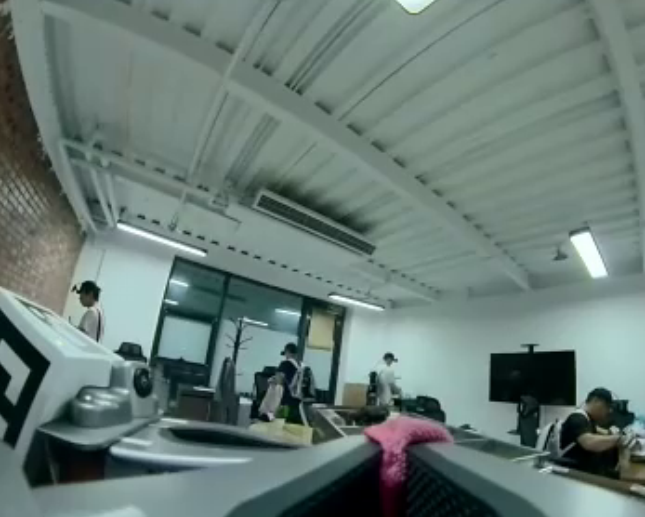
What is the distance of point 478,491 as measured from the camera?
55 millimetres

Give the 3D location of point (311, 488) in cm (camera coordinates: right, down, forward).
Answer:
(-0.6, 6.1, 6.6)

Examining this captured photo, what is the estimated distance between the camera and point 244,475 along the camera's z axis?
2.79 inches

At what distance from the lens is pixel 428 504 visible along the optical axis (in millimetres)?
72

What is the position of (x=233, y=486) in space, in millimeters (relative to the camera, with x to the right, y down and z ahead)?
(-27, 60, 66)

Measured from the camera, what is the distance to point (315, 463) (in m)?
0.077

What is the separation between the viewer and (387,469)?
8.8cm

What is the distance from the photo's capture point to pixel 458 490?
59mm

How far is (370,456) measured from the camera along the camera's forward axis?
8.7cm

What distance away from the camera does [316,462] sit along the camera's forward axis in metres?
0.078

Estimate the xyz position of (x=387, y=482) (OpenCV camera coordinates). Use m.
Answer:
(0.020, 0.083, 0.087)

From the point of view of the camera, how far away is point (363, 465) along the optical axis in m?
0.081
